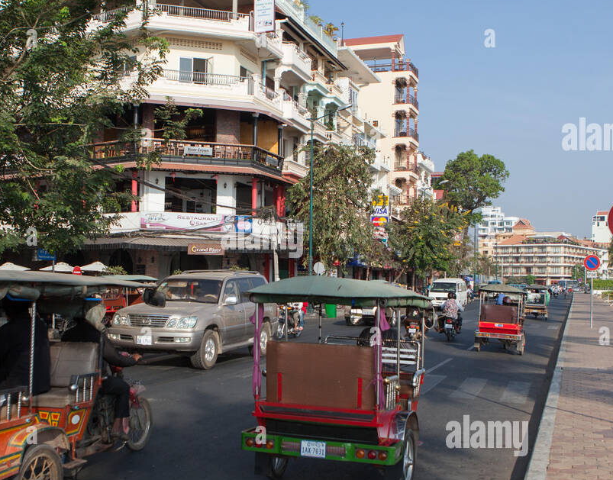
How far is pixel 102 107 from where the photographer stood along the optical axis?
14793mm

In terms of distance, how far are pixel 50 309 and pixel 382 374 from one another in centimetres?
359

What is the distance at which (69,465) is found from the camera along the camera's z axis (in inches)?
226

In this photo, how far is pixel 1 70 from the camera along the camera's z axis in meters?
13.7

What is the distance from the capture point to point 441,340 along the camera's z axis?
23.0 m

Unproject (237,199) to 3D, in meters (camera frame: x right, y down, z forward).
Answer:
(-3.69, -2.13, 35.45)

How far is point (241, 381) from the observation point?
12.9 metres

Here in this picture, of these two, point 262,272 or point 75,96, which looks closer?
point 75,96

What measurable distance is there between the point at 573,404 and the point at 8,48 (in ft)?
41.9

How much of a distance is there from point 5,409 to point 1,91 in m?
9.65

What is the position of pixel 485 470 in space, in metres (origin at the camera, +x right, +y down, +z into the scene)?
(2.00, 2.58, 7.55)

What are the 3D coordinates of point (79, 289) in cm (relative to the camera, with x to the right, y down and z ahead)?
(-216, 47, 626)

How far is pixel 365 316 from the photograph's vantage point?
12.0 meters

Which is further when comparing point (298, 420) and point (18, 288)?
point (298, 420)

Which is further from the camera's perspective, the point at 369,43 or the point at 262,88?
the point at 369,43

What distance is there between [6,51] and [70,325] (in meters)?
8.49

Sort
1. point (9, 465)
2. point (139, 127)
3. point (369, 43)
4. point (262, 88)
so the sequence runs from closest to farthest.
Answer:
point (9, 465) < point (139, 127) < point (262, 88) < point (369, 43)

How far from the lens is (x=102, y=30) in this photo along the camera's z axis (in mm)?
14465

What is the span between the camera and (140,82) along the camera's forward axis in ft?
49.6

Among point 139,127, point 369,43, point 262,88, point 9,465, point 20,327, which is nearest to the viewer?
point 9,465

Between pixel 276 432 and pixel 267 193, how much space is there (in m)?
32.9

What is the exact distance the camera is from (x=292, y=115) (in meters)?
38.4

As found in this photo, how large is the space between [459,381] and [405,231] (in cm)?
4037
